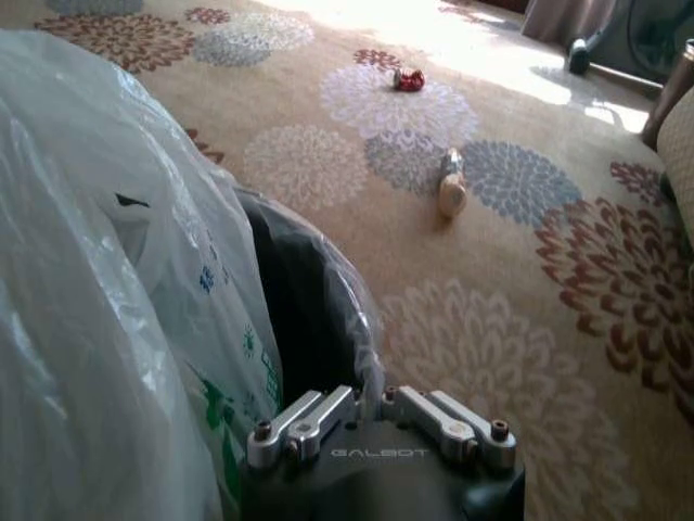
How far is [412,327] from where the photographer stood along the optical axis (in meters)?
0.632

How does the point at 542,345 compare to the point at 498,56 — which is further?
the point at 498,56

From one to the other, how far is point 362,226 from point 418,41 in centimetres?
126.6

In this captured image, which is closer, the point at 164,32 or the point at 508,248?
the point at 508,248

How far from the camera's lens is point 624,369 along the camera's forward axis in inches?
24.75

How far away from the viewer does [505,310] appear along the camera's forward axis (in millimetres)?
684

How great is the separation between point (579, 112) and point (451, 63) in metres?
0.548

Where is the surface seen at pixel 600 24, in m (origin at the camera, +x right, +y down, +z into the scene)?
(1.388, -1.028, 1.963)

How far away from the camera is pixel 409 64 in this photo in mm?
1512

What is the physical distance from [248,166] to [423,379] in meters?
0.586

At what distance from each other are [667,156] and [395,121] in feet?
2.574

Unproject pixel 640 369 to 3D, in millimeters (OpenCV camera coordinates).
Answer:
(519, 135, 633)

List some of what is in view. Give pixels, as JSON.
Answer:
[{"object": "trash bin", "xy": [309, 310]}]

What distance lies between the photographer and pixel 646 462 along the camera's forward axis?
52.4 cm

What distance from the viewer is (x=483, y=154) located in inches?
42.40

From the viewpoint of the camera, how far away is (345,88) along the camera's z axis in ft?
4.135

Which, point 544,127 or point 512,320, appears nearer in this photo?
point 512,320

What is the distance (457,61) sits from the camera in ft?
5.324
